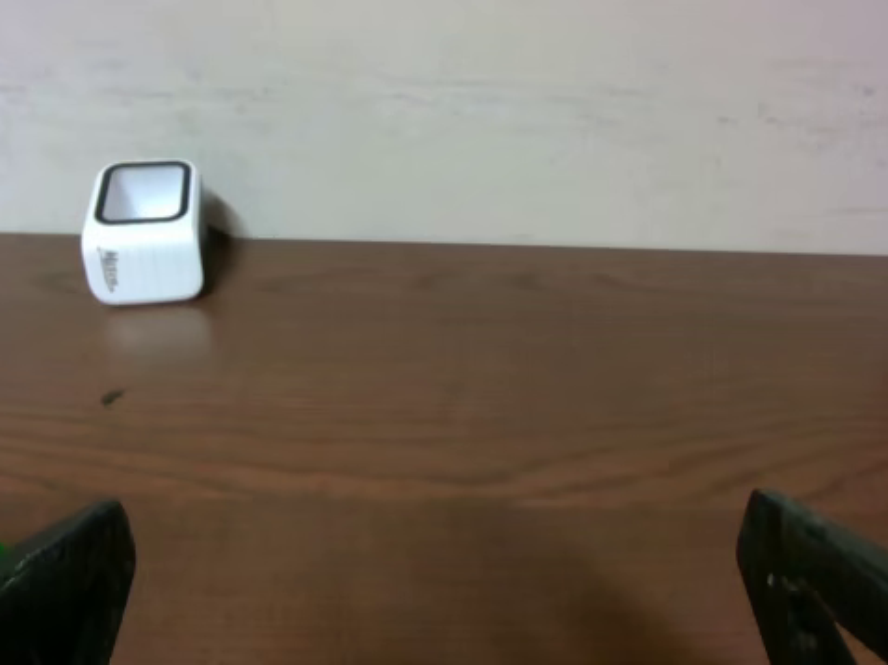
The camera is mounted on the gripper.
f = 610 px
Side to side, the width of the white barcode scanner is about 8.9 centimetres.
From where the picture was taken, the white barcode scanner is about 47.6 centimetres away.
